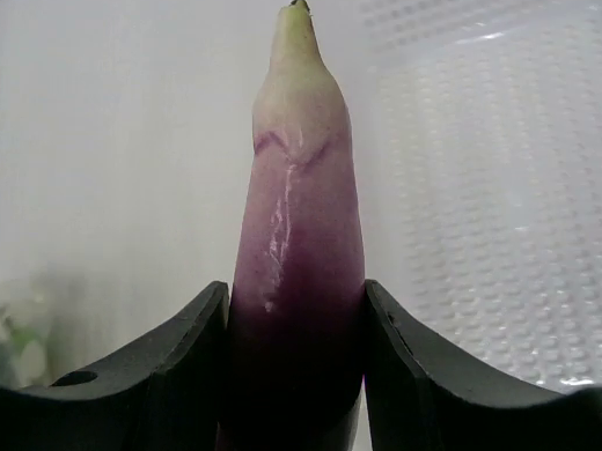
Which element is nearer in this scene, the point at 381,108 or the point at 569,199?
the point at 569,199

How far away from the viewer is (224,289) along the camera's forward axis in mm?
134

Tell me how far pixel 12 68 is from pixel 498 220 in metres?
0.55

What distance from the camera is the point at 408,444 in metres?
0.08

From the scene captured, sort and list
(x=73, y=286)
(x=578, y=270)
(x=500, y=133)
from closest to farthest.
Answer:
(x=578, y=270) < (x=500, y=133) < (x=73, y=286)

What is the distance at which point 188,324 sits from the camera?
103mm

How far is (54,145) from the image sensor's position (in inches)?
19.07

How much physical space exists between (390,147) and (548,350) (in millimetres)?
185

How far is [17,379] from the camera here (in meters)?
0.36

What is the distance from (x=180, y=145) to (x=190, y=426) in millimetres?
371

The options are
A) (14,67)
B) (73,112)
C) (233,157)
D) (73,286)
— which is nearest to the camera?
(233,157)

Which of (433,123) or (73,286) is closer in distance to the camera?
(433,123)

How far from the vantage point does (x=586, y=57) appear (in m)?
0.33

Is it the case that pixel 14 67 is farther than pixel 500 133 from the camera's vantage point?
Yes

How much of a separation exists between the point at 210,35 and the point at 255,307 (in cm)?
39.9

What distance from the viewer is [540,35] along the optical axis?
340 millimetres

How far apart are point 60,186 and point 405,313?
458 millimetres

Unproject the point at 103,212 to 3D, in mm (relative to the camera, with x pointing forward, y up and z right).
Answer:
(446, 13, -194)

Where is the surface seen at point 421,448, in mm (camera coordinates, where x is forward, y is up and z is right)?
(69, -34, 19)

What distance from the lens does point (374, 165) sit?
36.2cm

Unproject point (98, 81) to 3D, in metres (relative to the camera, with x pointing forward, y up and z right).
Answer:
(0.481, 0.153, -0.214)

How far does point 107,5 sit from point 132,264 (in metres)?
0.30

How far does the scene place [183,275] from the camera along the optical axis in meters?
0.40
